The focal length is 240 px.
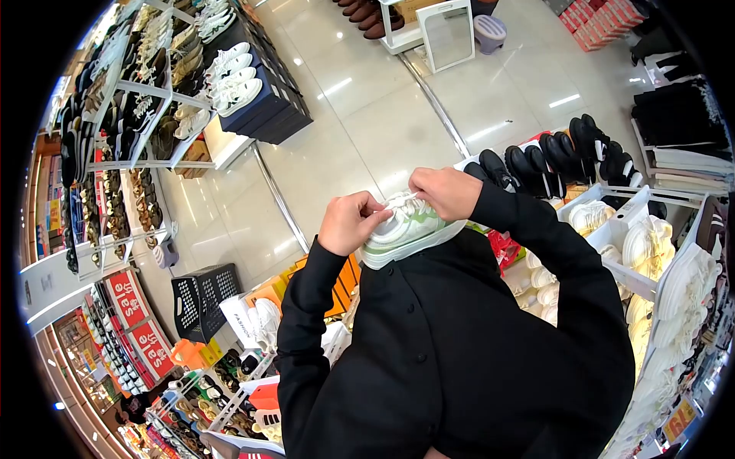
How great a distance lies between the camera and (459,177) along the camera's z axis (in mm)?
332

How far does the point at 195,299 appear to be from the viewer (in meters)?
1.235

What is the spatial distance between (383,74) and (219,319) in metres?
1.914

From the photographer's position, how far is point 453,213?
336mm

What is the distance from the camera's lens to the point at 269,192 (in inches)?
58.20

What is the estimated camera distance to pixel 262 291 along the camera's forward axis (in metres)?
1.076

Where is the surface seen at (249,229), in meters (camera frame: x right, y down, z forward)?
(-1.012, -0.124, 1.593)

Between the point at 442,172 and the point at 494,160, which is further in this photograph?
the point at 494,160

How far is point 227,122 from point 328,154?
0.672 m

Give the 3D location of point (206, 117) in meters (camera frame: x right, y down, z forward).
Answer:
(-0.880, -0.642, 0.806)

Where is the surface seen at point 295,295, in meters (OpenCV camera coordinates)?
(-0.135, 0.078, 0.347)

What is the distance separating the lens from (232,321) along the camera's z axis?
108.2cm

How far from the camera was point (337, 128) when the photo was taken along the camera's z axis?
1.292 m

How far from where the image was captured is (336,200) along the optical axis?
1.087ft

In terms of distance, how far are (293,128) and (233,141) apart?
1.721 ft

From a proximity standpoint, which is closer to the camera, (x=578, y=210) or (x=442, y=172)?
(x=442, y=172)

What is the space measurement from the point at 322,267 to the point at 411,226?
0.517ft

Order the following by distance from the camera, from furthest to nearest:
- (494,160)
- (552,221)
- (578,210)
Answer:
(494,160)
(578,210)
(552,221)

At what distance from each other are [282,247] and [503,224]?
1521mm

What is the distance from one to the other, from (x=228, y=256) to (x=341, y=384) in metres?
1.879

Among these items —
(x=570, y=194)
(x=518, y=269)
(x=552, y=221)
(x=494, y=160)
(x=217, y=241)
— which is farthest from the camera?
(x=217, y=241)

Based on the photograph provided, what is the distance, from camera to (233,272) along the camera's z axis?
1.566 meters

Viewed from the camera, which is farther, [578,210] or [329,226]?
[578,210]
